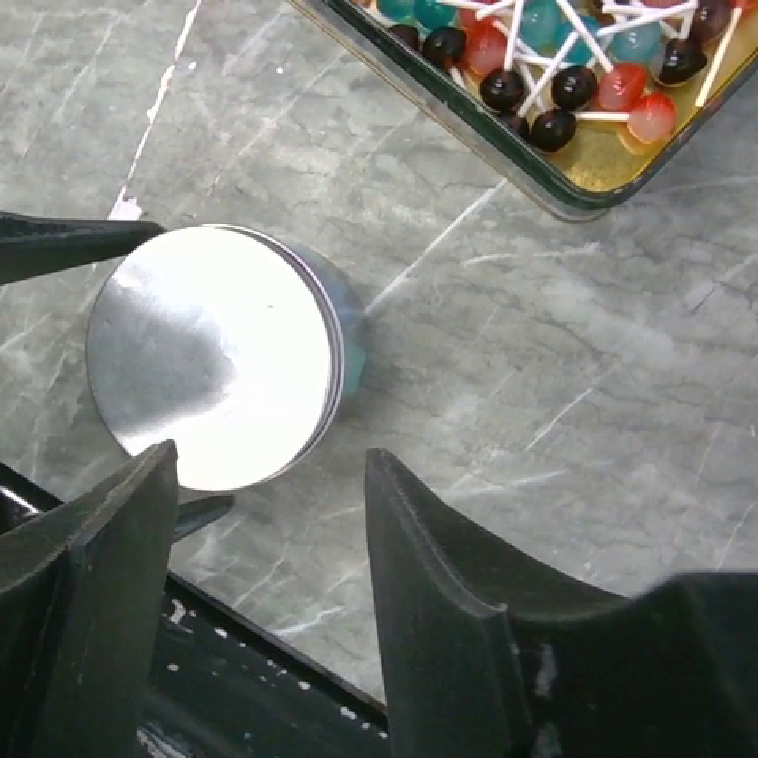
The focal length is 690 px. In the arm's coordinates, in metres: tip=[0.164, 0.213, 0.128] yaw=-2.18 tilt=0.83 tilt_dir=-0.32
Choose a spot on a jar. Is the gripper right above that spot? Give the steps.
Jar: at (218, 356)
Spot straight below the gripper: (341, 420)
Gap right in the image ≈ -0.035 m
Gap up in the image ≈ 0.019 m
Image right, in the arm's axes = (cos(yaw), sin(yaw)) = (cos(-2.18), sin(-2.18)) = (-0.572, -0.820)
Image up, in the arm's axes = (-sin(yaw), cos(yaw)) = (0.820, -0.572)
Move = gap right * image right + gap up * image up = -0.035 * (-0.572, -0.820) + 0.019 * (0.820, -0.572) = (0.036, 0.018) m
Target = tip + move = (0.164, 0.213) + (0.036, 0.018) = (0.200, 0.231) m
Length of the move = sqrt(0.036^2 + 0.018^2) = 0.040 m
Lined up (within 0.02 m)? 0.040 >= 0.02, so no
